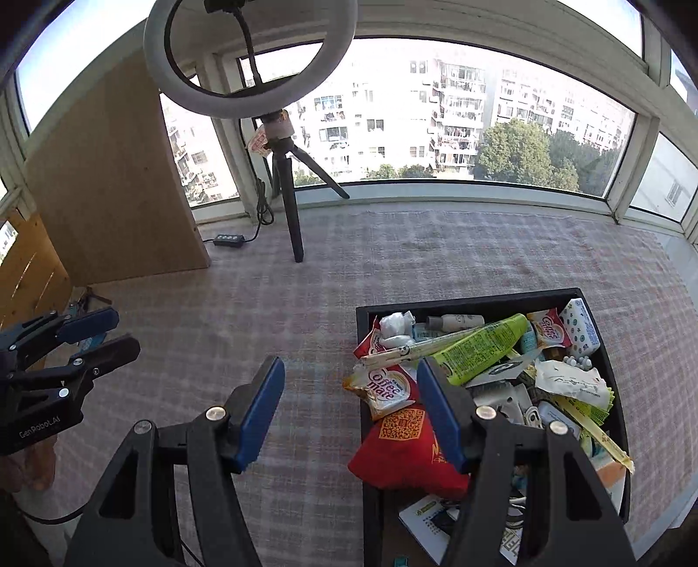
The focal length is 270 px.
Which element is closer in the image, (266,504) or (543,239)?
(266,504)

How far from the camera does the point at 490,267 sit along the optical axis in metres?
0.366

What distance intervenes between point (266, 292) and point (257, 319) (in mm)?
47

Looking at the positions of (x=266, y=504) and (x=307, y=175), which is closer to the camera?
(x=266, y=504)

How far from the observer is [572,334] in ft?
0.826

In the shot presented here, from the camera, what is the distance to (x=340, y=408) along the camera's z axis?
27.3 centimetres

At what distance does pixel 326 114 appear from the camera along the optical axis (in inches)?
15.10

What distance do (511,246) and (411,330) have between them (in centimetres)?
26.1

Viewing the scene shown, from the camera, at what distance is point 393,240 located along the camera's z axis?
0.415 meters

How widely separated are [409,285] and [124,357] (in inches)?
13.20

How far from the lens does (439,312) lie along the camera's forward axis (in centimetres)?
28.7

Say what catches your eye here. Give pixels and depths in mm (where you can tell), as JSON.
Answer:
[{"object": "tripod", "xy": [288, 192], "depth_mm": 349}, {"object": "green tube", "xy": [484, 349], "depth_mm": 253}, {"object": "red pouch", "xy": [406, 449], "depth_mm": 185}, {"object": "wooden board", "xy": [114, 183]}, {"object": "black container", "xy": [463, 301], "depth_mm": 283}]

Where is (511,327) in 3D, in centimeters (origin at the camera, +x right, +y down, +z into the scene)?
(18.0, 4.1, 26.1)

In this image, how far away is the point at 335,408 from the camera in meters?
0.273

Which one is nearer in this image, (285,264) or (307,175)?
(285,264)

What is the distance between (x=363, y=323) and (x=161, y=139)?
14.90 inches

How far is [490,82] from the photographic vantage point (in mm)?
306

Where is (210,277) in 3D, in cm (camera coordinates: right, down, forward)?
(-23.4, -2.2, 40.7)
